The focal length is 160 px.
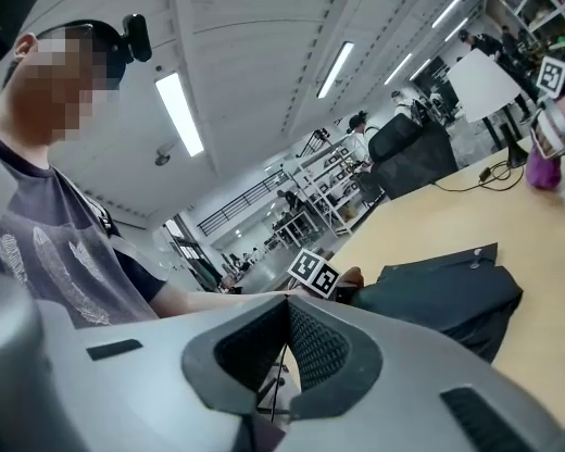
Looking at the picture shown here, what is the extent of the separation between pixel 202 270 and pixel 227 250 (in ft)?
2.588

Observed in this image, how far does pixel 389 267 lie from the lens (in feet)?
1.453

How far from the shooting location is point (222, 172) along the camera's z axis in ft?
11.725

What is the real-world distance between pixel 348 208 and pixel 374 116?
125.88 inches

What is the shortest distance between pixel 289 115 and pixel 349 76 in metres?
1.782

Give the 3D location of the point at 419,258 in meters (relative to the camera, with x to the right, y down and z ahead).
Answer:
(0.387, 0.095, 0.377)

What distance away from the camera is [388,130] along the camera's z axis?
0.771 meters

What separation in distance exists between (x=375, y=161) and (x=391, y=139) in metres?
0.185

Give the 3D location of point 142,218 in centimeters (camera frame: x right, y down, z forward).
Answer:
(-300.4, -12.4, 295.7)

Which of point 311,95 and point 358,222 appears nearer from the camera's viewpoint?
point 311,95

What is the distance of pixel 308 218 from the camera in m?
3.918

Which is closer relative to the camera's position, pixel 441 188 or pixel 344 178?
pixel 441 188

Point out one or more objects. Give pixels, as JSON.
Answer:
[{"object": "backpack", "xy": [444, 291]}]

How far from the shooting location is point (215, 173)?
11.501 ft

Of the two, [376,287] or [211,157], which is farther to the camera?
[211,157]

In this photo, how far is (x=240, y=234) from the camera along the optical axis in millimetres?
4070

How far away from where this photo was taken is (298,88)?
257.5 centimetres

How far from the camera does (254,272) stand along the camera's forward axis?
3.899 m
